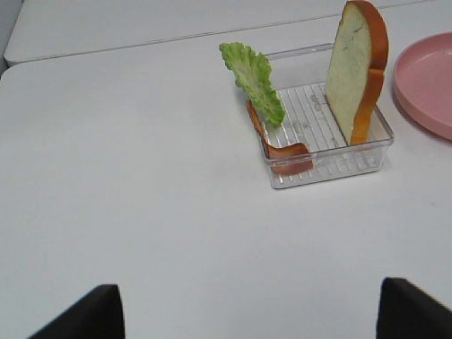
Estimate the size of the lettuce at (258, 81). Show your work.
Actual size ~ 11.2 cm
Opposite edges: (236, 42), (282, 123)
Size in the image = sqrt((282 - 236)**2 + (123 - 42)**2) = 93 px
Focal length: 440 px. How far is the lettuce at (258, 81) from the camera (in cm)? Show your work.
Distance from the camera = focal length * actual size / size in the image = 440 * 11.2 / 93 = 53.0 cm
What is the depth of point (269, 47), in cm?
65.9
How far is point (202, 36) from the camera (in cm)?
69.1
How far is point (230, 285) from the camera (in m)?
0.40
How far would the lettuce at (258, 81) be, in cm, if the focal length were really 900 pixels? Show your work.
Distance from the camera = focal length * actual size / size in the image = 900 * 11.2 / 93 = 108.4 cm
